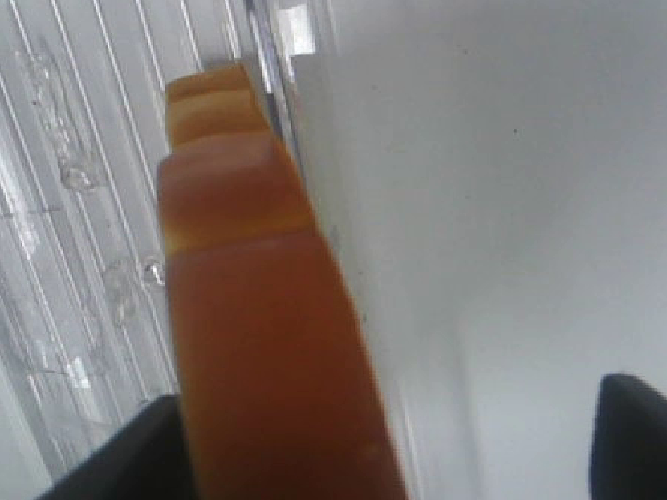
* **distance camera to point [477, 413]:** 21 cm
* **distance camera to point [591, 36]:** 17 cm
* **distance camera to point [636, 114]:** 17 cm
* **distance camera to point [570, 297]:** 19 cm
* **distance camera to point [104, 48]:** 20 cm
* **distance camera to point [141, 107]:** 20 cm
